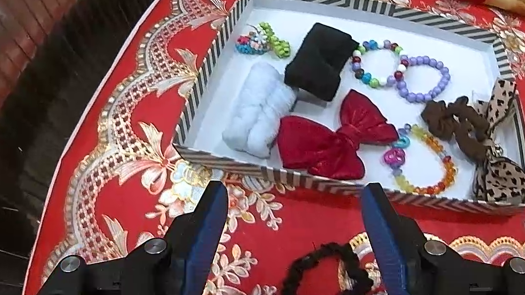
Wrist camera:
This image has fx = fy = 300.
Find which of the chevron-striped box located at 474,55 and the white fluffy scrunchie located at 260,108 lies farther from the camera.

The chevron-striped box.

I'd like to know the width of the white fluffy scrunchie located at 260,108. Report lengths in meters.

Around 0.040 meters.

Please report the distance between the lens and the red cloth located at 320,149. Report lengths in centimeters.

Around 24.5 centimeters.

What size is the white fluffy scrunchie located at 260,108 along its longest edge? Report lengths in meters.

Around 0.076 meters.

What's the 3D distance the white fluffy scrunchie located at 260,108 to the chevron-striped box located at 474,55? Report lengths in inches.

Around 11.3 inches.

